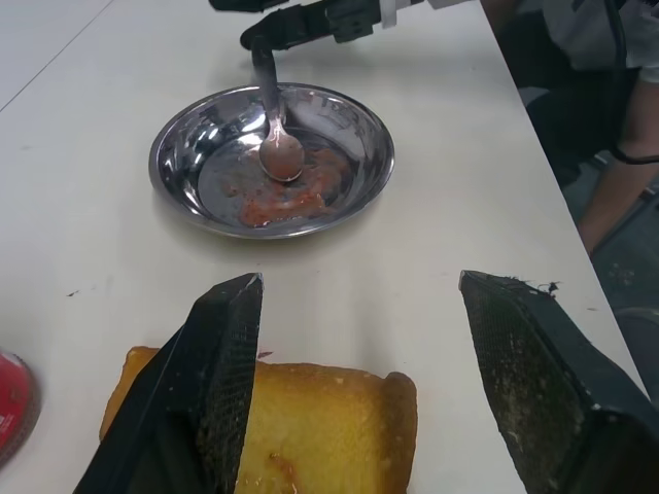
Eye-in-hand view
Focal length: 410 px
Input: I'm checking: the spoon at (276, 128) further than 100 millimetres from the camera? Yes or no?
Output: yes
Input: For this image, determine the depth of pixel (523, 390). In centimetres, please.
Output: 7.1 centimetres or so.
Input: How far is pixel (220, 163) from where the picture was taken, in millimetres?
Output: Roughly 250 millimetres.
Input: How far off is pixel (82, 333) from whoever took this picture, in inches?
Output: The depth is 7.2 inches.
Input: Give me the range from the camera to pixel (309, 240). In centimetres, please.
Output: Estimated at 21.8 centimetres.
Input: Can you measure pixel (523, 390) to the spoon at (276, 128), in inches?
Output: Estimated: 8.6 inches.
